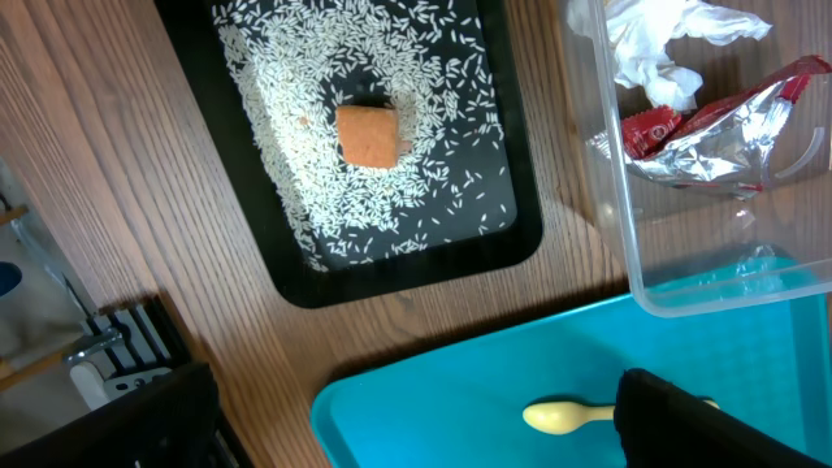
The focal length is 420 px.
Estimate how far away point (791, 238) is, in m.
0.305
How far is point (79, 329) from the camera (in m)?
1.418
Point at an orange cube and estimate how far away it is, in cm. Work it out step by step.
Location: (368, 124)
Edge pixels: (367, 107), (367, 167)
Size in pixels = 167 - 107 = 60 px
Real size ≈ 3.8 cm
Distance from the camera = focal length · real size / size in pixels = 420 · 3.8 / 60 = 26.6 cm
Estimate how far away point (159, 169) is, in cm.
31.1
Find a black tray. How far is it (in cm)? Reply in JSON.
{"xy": [310, 287], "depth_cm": 31.6}
